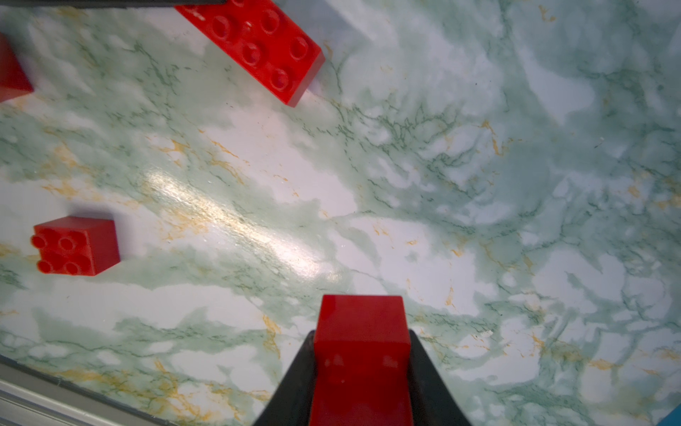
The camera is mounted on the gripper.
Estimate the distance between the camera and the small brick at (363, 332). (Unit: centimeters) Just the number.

7.9

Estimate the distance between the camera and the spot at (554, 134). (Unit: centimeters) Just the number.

17.2

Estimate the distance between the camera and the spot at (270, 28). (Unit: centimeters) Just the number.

11.4

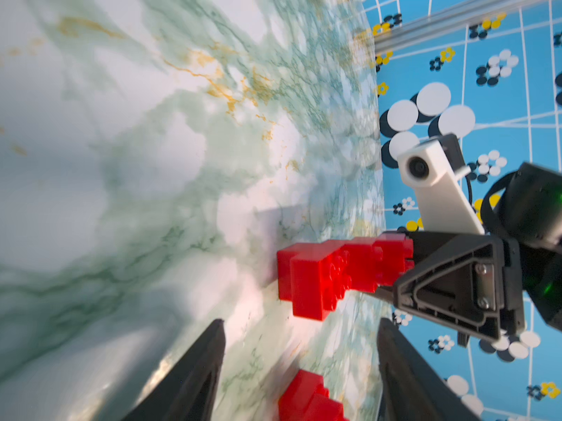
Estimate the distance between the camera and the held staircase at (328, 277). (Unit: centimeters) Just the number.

13.7

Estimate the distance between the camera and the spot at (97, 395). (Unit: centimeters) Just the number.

7.8

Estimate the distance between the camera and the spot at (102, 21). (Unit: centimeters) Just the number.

7.7

